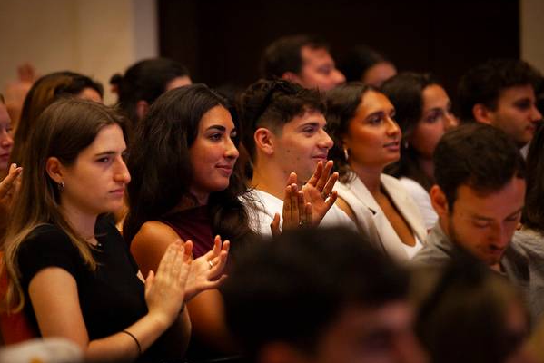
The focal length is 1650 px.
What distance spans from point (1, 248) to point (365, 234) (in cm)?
172

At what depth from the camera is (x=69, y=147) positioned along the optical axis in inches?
174

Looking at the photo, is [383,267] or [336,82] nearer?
[383,267]

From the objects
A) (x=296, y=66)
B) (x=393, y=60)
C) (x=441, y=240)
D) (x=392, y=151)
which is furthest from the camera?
(x=393, y=60)

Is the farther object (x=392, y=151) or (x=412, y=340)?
(x=392, y=151)

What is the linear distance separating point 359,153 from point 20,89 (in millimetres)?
2806

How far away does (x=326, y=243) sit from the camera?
2549 mm

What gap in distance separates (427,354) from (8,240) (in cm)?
170

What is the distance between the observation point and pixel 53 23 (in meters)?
9.89

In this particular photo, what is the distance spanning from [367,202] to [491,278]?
11.2 ft

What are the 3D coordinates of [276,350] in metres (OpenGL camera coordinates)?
(0.01, -0.26, -2.50)

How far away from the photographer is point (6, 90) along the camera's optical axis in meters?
9.37

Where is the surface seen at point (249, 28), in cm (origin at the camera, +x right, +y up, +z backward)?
(-15, 103, -1111)

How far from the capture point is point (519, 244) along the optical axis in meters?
4.75

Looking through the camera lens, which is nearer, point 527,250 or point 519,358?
point 519,358

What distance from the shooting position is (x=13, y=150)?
6.24 m

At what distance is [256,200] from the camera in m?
5.63

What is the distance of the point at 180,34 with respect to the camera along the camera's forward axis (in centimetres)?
1066

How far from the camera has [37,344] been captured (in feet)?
9.12

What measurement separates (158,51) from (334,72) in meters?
1.98

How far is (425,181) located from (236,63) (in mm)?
3859

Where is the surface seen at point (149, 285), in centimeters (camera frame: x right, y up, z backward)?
(-32, -27, -431)

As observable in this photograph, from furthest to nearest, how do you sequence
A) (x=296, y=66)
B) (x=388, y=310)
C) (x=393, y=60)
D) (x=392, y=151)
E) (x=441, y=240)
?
(x=393, y=60) > (x=296, y=66) > (x=392, y=151) > (x=441, y=240) > (x=388, y=310)
